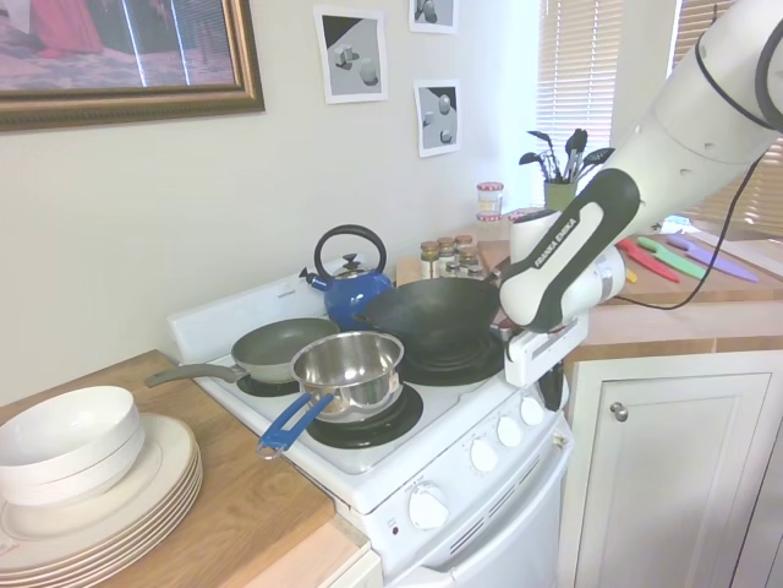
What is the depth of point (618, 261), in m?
0.637
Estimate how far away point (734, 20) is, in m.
0.384
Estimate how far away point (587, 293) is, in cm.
61.7
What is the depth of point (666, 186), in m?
0.463
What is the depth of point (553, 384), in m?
0.809
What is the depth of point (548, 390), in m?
0.814
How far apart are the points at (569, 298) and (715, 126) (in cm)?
24.4
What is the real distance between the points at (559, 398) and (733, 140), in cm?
51.9
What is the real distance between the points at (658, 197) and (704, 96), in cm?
9.6
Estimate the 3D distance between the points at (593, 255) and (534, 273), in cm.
8.3
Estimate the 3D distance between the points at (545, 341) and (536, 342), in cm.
2.8
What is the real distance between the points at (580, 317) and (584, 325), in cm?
2.0
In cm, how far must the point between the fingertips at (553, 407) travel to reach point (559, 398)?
2.3
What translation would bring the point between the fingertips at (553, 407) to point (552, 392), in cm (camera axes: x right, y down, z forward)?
-1.2, -3.2, -3.1
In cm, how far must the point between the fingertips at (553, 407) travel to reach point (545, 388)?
4.8
